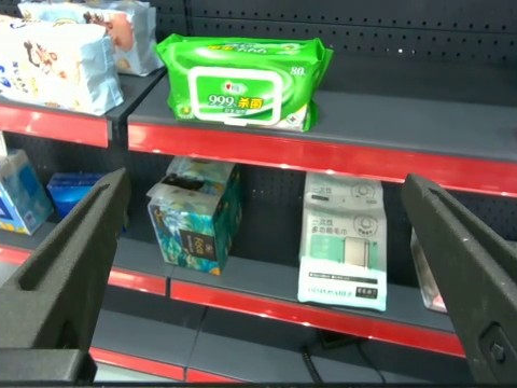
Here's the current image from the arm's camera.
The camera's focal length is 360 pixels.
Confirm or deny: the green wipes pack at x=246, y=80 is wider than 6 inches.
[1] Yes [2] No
2
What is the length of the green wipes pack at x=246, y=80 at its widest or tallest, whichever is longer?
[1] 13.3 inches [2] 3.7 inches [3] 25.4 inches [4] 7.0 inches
4
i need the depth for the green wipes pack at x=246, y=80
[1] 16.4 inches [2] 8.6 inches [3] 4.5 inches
1
